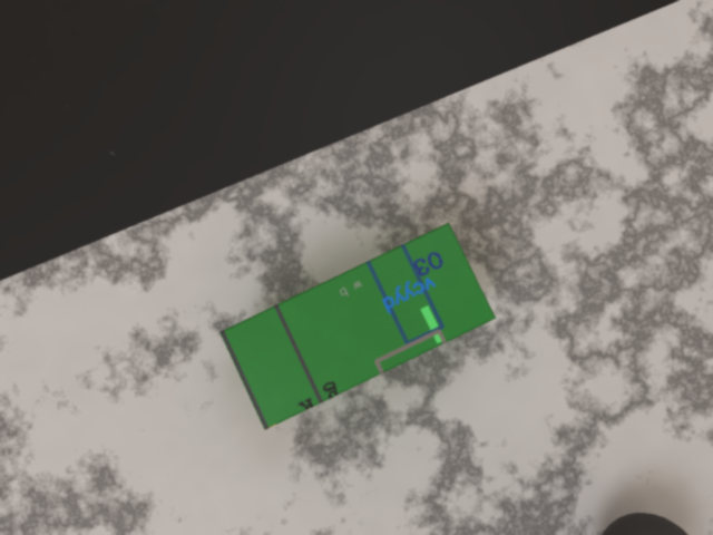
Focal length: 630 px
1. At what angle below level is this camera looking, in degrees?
Approximately 86 deg.
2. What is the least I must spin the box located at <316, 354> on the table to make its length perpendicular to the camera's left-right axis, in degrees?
Approximately 66 deg.
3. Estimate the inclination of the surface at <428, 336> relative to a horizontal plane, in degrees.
Approximately 0 deg.
